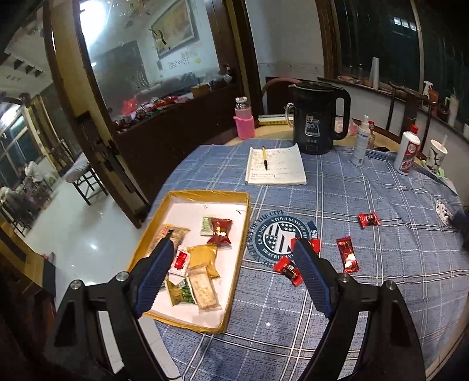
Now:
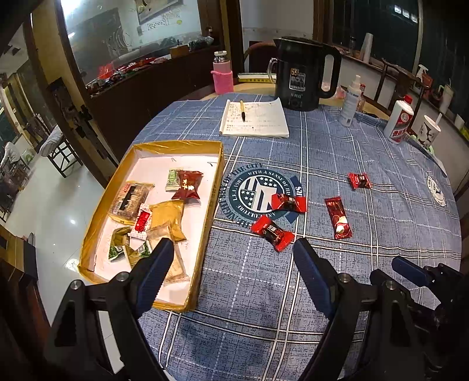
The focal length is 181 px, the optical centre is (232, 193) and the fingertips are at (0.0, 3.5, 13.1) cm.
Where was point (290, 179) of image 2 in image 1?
[307, 224]
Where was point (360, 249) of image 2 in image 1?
[366, 280]
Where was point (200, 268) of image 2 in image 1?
[231, 300]
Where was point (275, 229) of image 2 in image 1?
[293, 268]
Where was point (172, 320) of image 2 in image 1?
[205, 341]
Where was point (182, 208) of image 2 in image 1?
[216, 251]
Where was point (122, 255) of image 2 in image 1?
[163, 288]
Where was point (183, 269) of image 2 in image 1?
[217, 300]
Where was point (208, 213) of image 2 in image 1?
[238, 255]
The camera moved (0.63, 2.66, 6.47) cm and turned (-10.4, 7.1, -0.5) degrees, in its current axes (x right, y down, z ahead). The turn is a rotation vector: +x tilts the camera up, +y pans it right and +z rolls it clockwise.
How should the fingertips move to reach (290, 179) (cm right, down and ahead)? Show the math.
Same point in image 1: (307, 224)
Lens distortion: too large to triangulate
Depth by eye ≈ 34.1 cm
Right of the camera ≈ 11.4 cm
Down from the camera ≈ -2.7 cm
Offset = (right, down, depth) - fingertips = (11.4, -2.7, 34.1) - (0.0, 3.5, 13.1) = (11.4, -6.2, 21.0) cm
Would closing now pinch that exact spot? no
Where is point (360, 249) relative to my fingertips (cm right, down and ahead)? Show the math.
Same point in image 1: (366, 280)
Lens distortion: too large to triangulate
Depth by eye ≈ 24.5 cm
Right of the camera ≈ 22.1 cm
Down from the camera ≈ 9.7 cm
Offset = (right, down, depth) - fingertips = (22.1, 9.7, 24.5) - (0.0, 3.5, 13.1) = (22.1, 6.2, 11.4) cm
Would closing now pinch that exact spot? no
